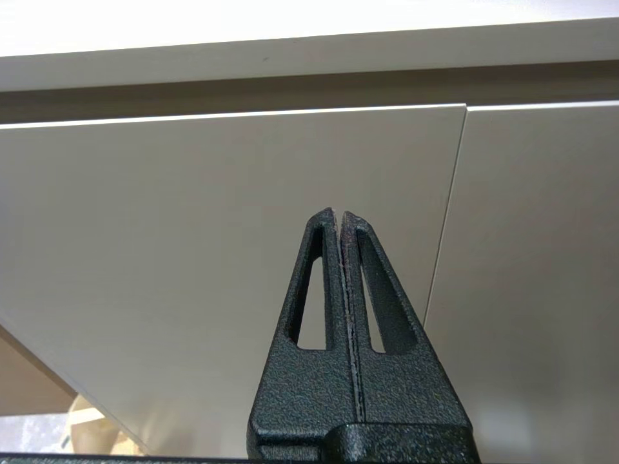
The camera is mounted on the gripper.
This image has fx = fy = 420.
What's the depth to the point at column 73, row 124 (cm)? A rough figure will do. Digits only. 31
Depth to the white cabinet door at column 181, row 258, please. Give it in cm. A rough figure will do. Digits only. 41
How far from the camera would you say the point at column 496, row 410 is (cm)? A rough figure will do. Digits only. 61
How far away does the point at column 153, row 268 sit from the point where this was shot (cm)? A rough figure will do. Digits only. 43
